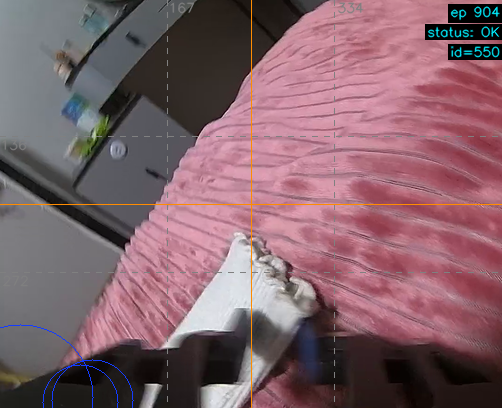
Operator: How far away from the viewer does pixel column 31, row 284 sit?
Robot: Approximately 150.1 centimeters
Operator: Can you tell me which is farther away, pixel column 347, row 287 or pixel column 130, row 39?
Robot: Pixel column 130, row 39
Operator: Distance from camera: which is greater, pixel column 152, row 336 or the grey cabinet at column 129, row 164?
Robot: The grey cabinet at column 129, row 164
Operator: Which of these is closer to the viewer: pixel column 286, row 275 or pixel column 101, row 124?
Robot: Pixel column 286, row 275
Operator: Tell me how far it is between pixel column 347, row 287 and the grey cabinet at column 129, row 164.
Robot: Approximately 113.4 centimeters
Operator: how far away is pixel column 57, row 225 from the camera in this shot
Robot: Approximately 151.9 centimeters
